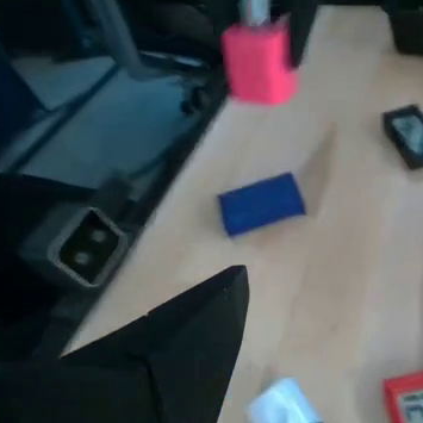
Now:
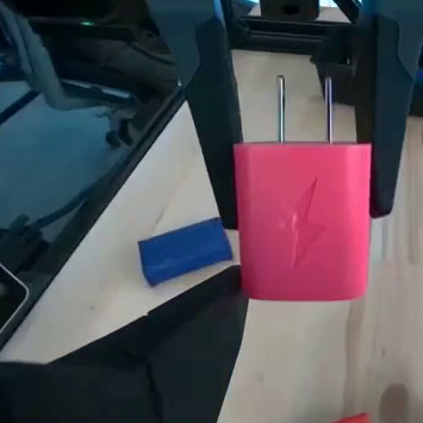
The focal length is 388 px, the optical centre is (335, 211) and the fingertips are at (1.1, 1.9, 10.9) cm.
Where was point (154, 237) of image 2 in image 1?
[231, 191]
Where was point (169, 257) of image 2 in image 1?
[246, 211]
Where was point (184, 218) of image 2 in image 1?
[258, 173]
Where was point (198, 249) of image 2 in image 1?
[271, 204]
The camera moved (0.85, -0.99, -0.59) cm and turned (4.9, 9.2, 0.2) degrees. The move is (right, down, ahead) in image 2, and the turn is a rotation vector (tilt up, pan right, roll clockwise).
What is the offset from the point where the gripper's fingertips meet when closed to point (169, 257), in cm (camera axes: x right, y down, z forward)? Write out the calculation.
Same point in image 1: (246, 211)
Lens distortion: small, but the parallax is too slight for a reliable depth
Estimated depth ≈ 27.9 cm
Right of the camera = (x − centre x) × depth / focal length = (169 − 335) × 27.9 / 388 = -11.9 cm
Down from the camera = (y − centre y) × depth / focal length = (257 − 211) × 27.9 / 388 = 3.3 cm
Offset = (right, down, depth) − fingertips = (-11.9, 3.3, 27.9) − (1.1, 1.9, 10.9) = (-13.0, 1.4, 17.0) cm
Would closing now pinch that exact spot? no
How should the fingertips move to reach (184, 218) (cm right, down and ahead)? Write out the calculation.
Same point in image 1: (258, 173)
Lens distortion: small
Without the rotation = (258, 173) rotated by (-4.9, -9.2, -0.2) degrees = (191, 206)
Parallax in y = 206 − 218 = -12 px
Pixels from centre = 206 − 211 = -5 px
Depth = (focal length × move down − pixels from centre × move ahead) / parallax = (388 × (-0.99) − (-5) × (-0.59)) / (-12) = (-384.12 − 2.95) / (-12) = -387.07 / (-12) = 32.3 cm
Right of the camera ≈ -12.7 cm
Down from the camera ≈ 0.6 cm
Offset = (right, down, depth) − fingertips = (-12.7, 0.6, 32.3) − (1.1, 1.9, 10.9) = (-13.8, -1.3, 21.4) cm
Would closing now pinch that exact spot? no
